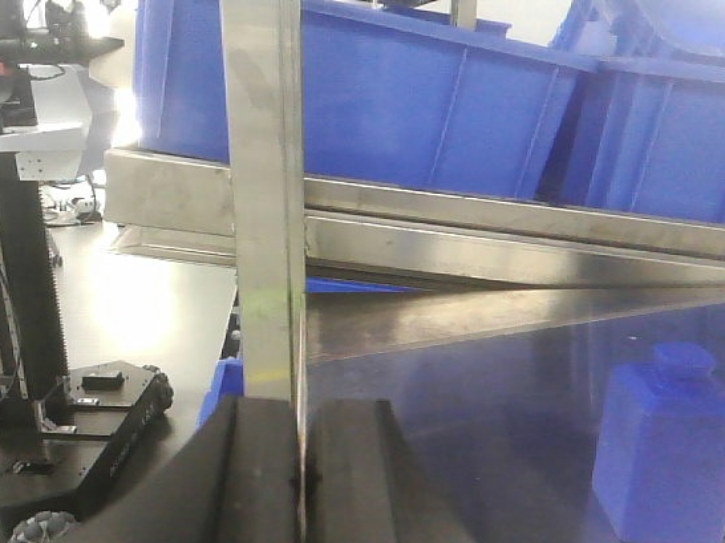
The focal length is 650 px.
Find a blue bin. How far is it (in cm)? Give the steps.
Location: (648, 155)
Opposite edges: (642, 213), (662, 60)
Apparent span = √((662 − 642)² + (213 − 60)²) = 154 px
True span ≈ 15.2 cm
Distance from the camera = focal length × true span ÷ apparent span = 650 × 15.2 ÷ 154 = 64.2 cm
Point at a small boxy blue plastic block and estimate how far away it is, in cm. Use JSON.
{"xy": [660, 470], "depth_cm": 27.3}
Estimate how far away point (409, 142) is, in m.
0.691
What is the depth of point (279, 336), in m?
0.566
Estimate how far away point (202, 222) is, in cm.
64.6
